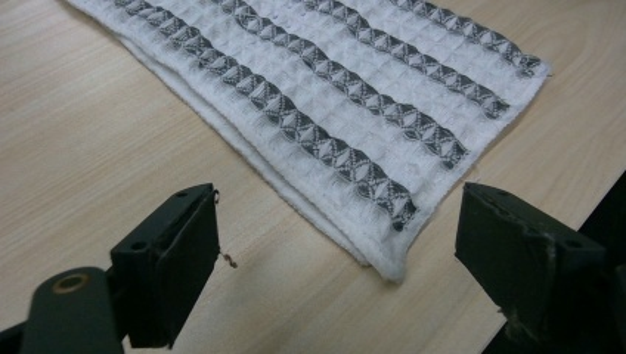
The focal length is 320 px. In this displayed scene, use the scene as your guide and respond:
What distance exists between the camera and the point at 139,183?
13.5cm

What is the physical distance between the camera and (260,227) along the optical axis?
126mm

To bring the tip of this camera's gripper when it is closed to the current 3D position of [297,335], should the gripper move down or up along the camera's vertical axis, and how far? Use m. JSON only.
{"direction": "down", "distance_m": 0.047}

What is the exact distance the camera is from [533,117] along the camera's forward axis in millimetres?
154

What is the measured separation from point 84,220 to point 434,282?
0.453 ft

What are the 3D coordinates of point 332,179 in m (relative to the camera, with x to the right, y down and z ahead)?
(0.008, 0.001, 0.134)

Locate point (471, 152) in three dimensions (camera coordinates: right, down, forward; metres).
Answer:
(0.070, -0.011, 0.141)

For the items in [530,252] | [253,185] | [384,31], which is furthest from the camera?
[384,31]

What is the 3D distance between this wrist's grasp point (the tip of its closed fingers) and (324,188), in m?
0.02

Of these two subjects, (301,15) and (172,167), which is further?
(301,15)

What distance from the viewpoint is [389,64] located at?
16.4cm

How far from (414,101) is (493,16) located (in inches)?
3.47

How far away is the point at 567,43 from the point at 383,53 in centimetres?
10.6

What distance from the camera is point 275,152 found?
139 mm

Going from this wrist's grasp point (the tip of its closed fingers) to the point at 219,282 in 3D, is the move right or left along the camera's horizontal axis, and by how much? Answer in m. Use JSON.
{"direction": "left", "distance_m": 0.044}

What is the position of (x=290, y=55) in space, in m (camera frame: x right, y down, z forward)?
(-0.012, -0.063, 0.166)

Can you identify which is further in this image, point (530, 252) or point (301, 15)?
point (301, 15)

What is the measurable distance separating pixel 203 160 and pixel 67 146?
63 millimetres

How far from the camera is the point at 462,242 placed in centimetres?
8.7

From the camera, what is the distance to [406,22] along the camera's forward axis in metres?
0.18

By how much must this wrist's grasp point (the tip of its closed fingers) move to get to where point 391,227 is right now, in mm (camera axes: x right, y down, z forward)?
(21, 12, 11)

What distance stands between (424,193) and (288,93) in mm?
78

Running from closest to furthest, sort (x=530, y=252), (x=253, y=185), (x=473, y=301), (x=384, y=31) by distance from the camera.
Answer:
(x=530, y=252) → (x=473, y=301) → (x=253, y=185) → (x=384, y=31)

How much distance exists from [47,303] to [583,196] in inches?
7.09

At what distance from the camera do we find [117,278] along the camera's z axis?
0.204 ft

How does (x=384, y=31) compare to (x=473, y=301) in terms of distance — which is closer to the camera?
(x=473, y=301)

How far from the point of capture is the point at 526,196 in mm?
134
